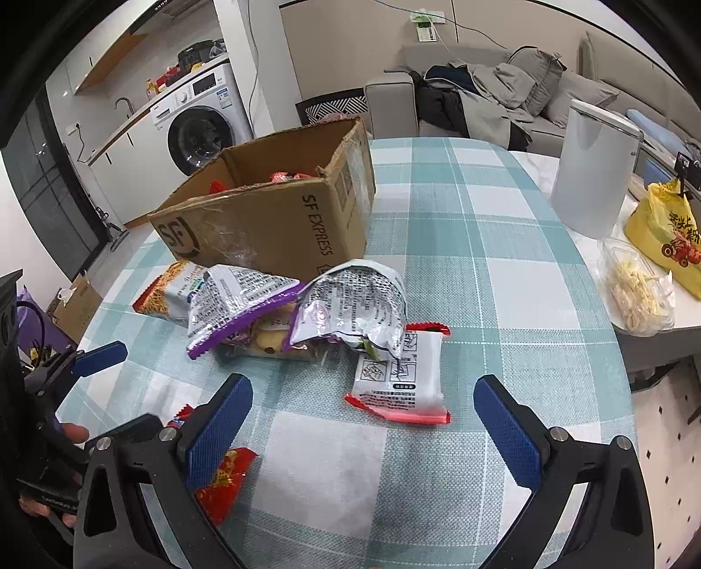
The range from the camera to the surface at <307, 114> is 156.2 cm.
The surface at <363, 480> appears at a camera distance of 14.2 cm.
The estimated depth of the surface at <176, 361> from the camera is 22.1 cm.
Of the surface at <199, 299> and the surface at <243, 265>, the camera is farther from the surface at <243, 265>.
